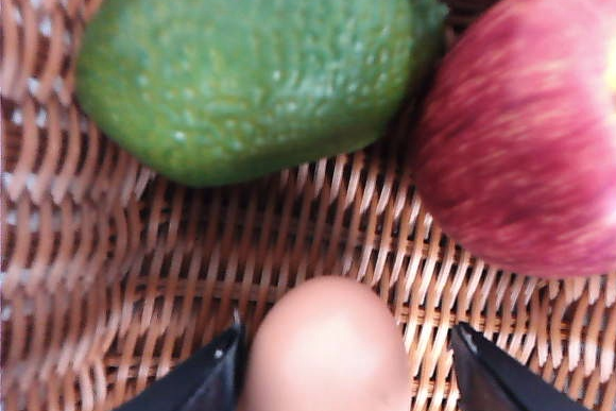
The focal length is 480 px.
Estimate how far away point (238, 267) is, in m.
0.146
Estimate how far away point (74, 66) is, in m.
0.109
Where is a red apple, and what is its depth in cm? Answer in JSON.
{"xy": [552, 127], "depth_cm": 8.7}
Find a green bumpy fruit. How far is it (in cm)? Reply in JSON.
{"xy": [256, 69], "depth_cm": 9.1}
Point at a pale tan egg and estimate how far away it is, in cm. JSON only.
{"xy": [323, 387], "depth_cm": 10.8}
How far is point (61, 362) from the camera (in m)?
0.120
